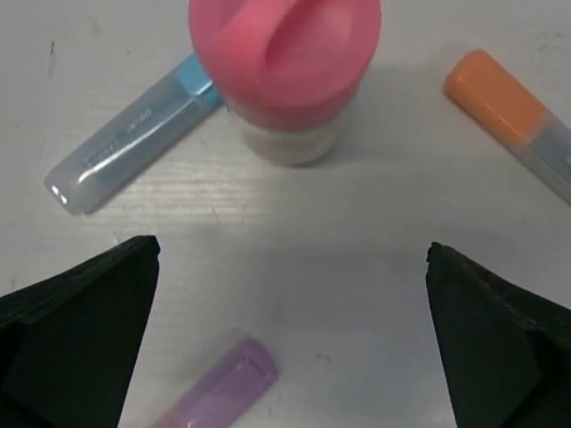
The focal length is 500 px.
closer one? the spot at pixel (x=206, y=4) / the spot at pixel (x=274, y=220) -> spot at pixel (x=206, y=4)
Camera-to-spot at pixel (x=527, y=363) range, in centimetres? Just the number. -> 7.9
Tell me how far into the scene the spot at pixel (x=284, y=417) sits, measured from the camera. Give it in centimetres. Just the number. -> 22.8
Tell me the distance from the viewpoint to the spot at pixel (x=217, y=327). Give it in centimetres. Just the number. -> 22.7
